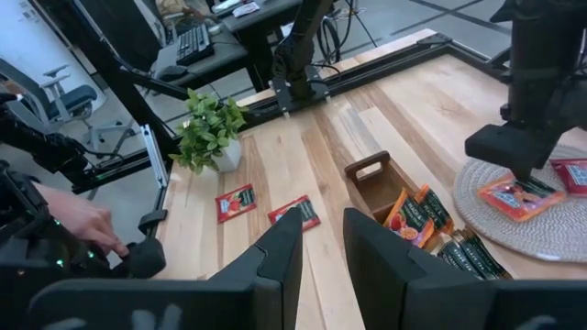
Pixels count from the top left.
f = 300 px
Q1. The red sachet at x=570, y=168 is on the left or the right of the end effector?
A1. Right

Q2. right of the claw: the wooden tray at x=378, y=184?
A2. Yes

Q3. What forward distance along the tool axis separates the fingertips from the wooden tray? (in millimeters)
A3. 326 mm

Q4. Please estimate how far the red sachet at x=570, y=168 lies ahead of the gripper tips along its pointing axis. (in millimeters)
A4. 258 mm

